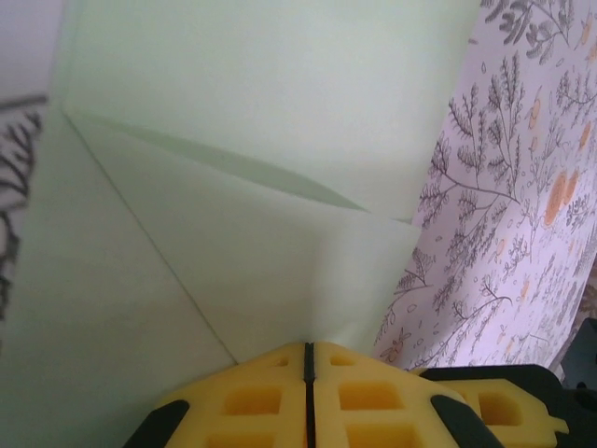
In this image, the depth of the spot at (37, 118) is roughly 44 millimetres.
In this image, the depth of the spot at (316, 94) is roughly 74 millimetres.
In this image, the depth of the pale green paper located at (233, 224) is roughly 69 millimetres.
In this image, the depth of the creased green paper located at (233, 121) is roughly 63 millimetres.
In this image, the depth of the spot at (171, 375) is roughly 68 millimetres.
In this image, the depth of the spot at (151, 215) is roughly 58 millimetres.
For the spot at (327, 203) versus the spot at (182, 251), closer to the camera is the spot at (182, 251).
